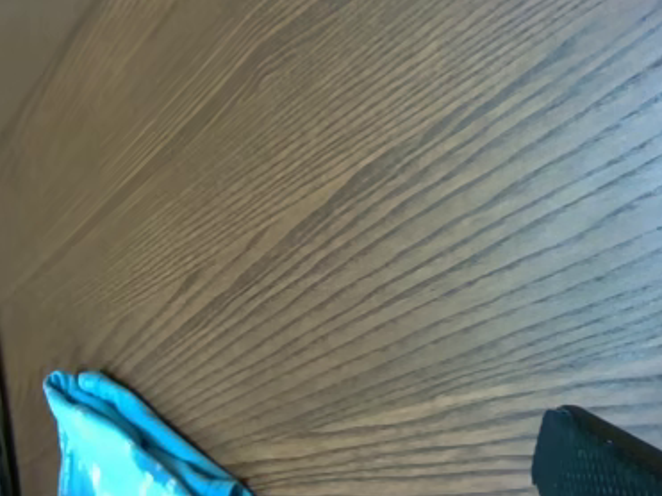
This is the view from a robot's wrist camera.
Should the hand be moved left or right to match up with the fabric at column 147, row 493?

left

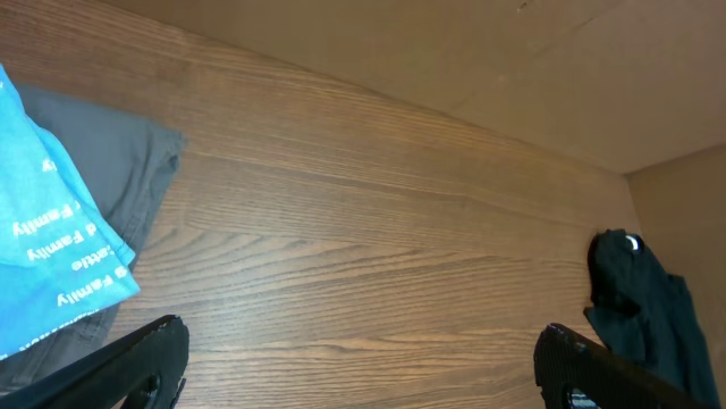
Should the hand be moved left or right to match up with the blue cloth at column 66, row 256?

left

